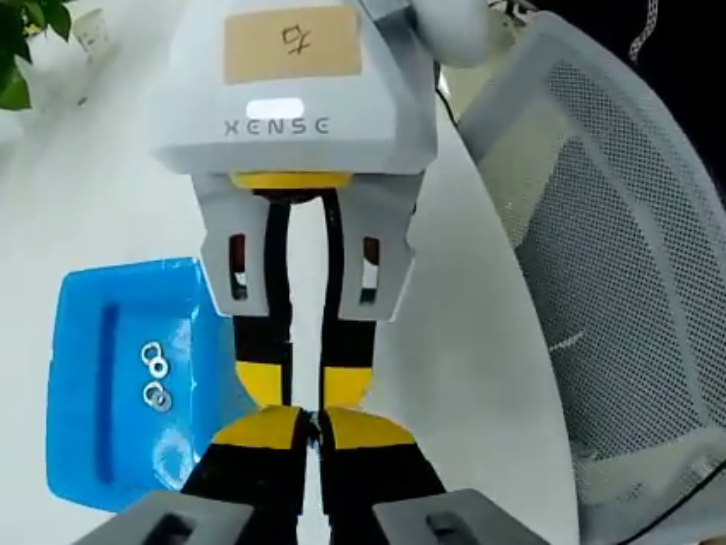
**Question:** Quick one: depth of the spot at pixel (141, 376) in centimeters? Roughly is fine.
**Answer:** about 23 centimeters

**Question:** What's the camera's distance to the spot at pixel (226, 153) in centimeters? Roughly is fine.
**Answer:** about 6 centimeters

**Question:** does the spot at pixel (583, 215) exceed 70 centimeters in distance from the camera
**Answer:** no

**Question:** Quick one: the spot at pixel (112, 280) or the spot at pixel (351, 393), which is farther out from the camera?
**Answer:** the spot at pixel (112, 280)

**Question:** How far does the camera sit from the spot at pixel (129, 357) in centimeters? Roughly is fine.
**Answer:** about 23 centimeters

**Question:** How far away from the viewer does the spot at pixel (302, 367) sit in centimeters? Roughly is fine.
**Answer:** about 24 centimeters

